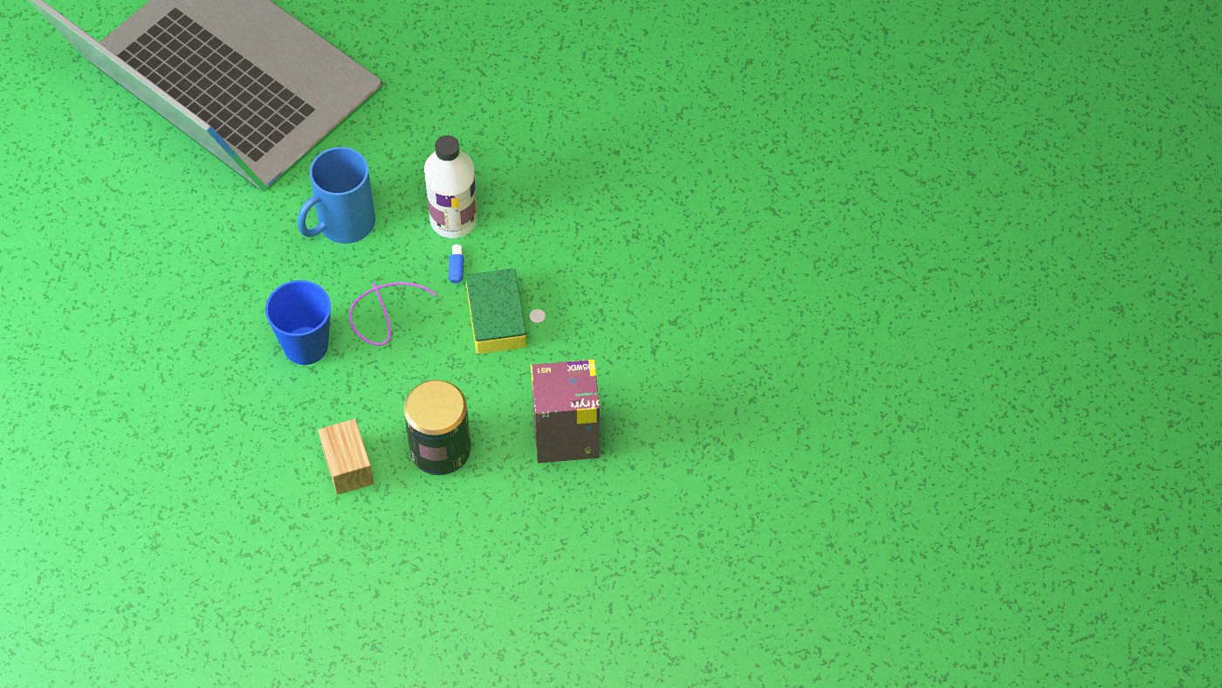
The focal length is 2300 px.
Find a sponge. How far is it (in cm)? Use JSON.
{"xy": [496, 311], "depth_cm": 284.6}
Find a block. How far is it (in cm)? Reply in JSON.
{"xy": [346, 457], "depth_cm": 272.6}
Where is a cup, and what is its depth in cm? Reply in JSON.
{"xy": [300, 319], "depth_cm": 285.8}
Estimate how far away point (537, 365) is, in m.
2.71
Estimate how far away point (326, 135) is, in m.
3.02
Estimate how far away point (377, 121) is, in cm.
303.8
